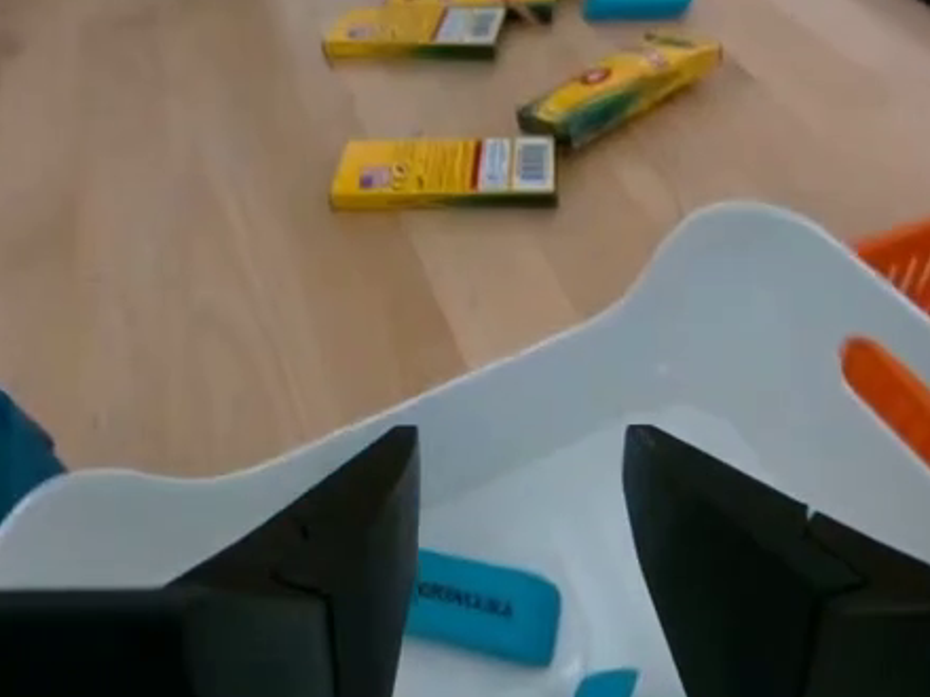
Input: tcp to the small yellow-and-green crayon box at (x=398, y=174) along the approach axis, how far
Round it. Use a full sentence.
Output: The forward offset of the small yellow-and-green crayon box at (x=398, y=174) from the gripper's fingertips along the gripper's axis is 21 cm.
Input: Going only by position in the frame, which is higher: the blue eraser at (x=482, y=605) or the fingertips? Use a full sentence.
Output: The fingertips are higher in the frame.
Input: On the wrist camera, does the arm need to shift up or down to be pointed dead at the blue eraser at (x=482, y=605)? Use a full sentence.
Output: To be aimed dead at the blue eraser at (x=482, y=605), I should move in my camera view down.
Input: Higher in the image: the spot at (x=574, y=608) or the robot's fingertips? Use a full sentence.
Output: In the image, the robot's fingertips appear higher than the spot at (x=574, y=608).
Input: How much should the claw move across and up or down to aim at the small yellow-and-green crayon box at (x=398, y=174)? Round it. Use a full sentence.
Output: In the plane perpendicular to the gripper's axis, the tool must move to align with the small yellow-and-green crayon box at (x=398, y=174) by 4 cm to the left and 2 cm up.
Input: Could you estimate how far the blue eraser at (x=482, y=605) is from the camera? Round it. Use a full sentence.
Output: Along the camera's viewing axis, the blue eraser at (x=482, y=605) is 18 cm out.
